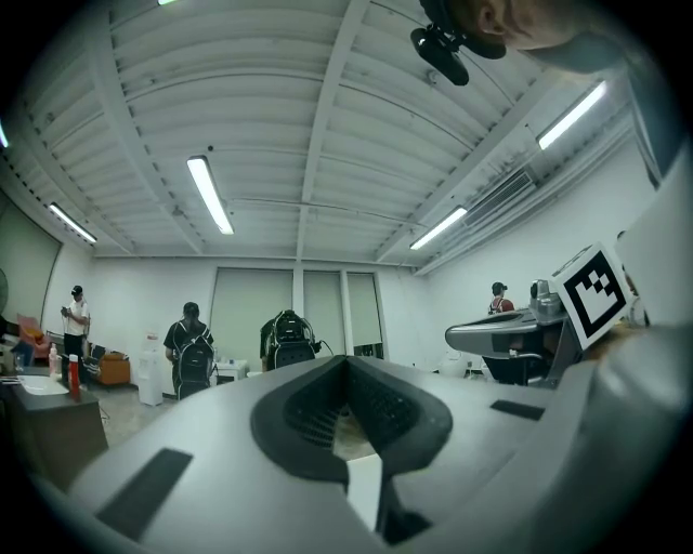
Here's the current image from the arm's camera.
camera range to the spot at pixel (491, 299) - 279.1 centimetres
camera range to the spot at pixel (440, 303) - 409.7 centimetres
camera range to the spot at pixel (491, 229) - 241.7 centimetres
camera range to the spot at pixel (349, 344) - 332.5 centimetres
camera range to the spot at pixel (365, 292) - 399.0 centimetres
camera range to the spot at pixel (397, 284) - 426.7 centimetres
